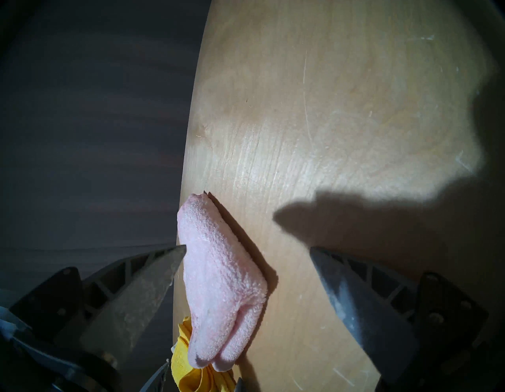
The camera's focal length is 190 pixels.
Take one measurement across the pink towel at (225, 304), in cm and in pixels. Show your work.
Actual size ≈ 18.1 cm
Edges: (218, 209), (231, 368)
Size in pixels = sqrt((231 - 218)^2 + (368 - 209)^2) = 160 px
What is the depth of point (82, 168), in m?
0.731
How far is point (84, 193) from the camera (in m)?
0.780
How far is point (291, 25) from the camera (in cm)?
12.8
